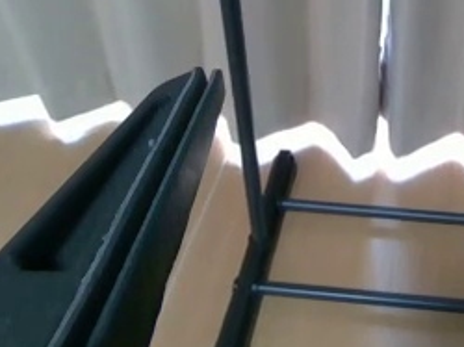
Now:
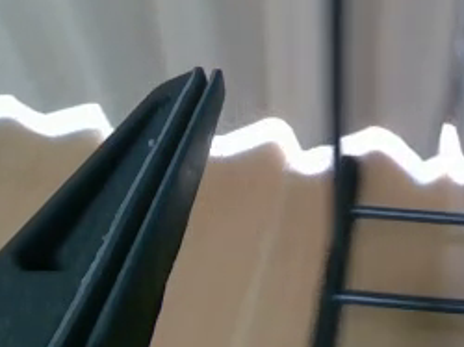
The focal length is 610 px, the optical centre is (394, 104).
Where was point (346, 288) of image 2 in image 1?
[268, 279]
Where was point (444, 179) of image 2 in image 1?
[379, 175]
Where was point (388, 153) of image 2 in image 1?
[326, 148]
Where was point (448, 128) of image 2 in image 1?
[382, 126]
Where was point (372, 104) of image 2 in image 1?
[308, 102]
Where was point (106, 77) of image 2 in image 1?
[47, 69]
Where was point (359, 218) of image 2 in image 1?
[288, 210]
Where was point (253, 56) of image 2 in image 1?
[189, 51]
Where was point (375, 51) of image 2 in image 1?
[308, 47]
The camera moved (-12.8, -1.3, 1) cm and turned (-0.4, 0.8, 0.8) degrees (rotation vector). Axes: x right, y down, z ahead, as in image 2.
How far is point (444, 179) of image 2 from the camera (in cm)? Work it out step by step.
Same point in image 1: (379, 175)
Lens distortion: small
With the camera's turn undone = (379, 175) rotated by (0.4, -0.8, -0.8) degrees = (371, 171)
Shift in x = 371 - 444 = -73 px
Pixels from centre = 371 - 394 = -23 px
Depth = (focal length * move right - pixels from centre * move ahead) / shift = (610 * (-12.8) - (-23) * 1) / (-73) = (-7808 - (-23)) / (-73) = -7785 / (-73) = 106.6 cm
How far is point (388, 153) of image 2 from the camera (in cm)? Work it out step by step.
Same point in image 1: (326, 148)
Lens distortion: small
With the camera's turn undone = (326, 148) rotated by (0.4, -0.8, -0.8) degrees = (318, 145)
Shift in x = 318 - 388 = -70 px
Pixels from centre = 318 - 394 = -76 px
Depth = (focal length * move right - pixels from centre * move ahead) / shift = (610 * (-12.8) - (-76) * 1) / (-70) = (-7808 - (-76)) / (-70) = -7732 / (-70) = 110.5 cm
